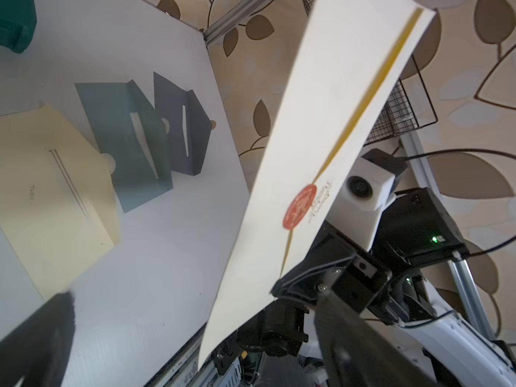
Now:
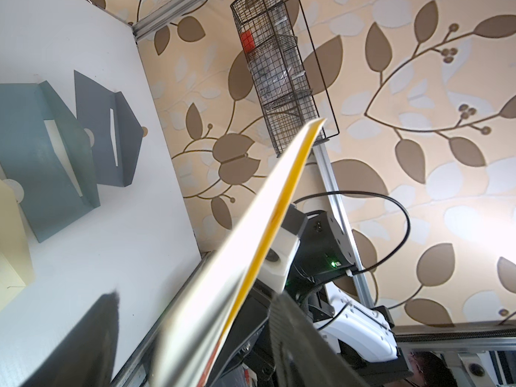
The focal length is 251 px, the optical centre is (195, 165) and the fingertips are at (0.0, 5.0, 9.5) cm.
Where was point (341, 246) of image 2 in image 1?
[446, 220]
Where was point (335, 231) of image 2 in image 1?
[437, 205]
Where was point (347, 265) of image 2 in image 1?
[454, 242]
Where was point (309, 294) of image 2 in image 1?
[403, 277]
